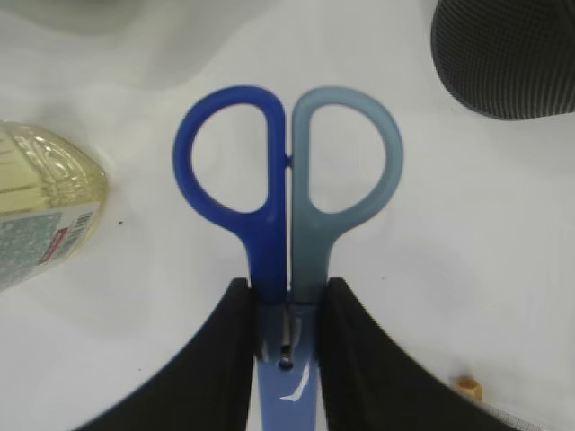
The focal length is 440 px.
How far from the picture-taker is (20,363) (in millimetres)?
232

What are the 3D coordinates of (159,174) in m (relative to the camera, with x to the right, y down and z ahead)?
(-0.064, -0.012, 0.217)

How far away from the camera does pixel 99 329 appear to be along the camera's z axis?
0.746 feet

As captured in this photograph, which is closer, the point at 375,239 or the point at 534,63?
the point at 534,63

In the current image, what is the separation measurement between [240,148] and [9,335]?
0.155m

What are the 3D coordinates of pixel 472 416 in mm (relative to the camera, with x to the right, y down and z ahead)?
(25, 30, 62)

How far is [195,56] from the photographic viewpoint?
210mm

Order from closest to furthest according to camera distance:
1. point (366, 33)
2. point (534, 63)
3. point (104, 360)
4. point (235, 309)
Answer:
point (235, 309)
point (534, 63)
point (366, 33)
point (104, 360)

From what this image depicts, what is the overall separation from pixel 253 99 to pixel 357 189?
121 mm

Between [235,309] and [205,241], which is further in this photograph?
[205,241]

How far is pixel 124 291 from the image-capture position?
22.4 cm

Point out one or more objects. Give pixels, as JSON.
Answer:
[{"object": "blue scissors", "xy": [287, 180]}]

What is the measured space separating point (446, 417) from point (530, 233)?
180 millimetres

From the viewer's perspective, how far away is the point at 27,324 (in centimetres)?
22.9

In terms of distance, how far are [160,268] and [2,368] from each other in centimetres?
10.2

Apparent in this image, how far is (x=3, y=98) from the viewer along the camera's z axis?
216 mm

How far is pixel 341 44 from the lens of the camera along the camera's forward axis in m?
0.207

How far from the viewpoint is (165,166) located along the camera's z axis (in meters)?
0.217
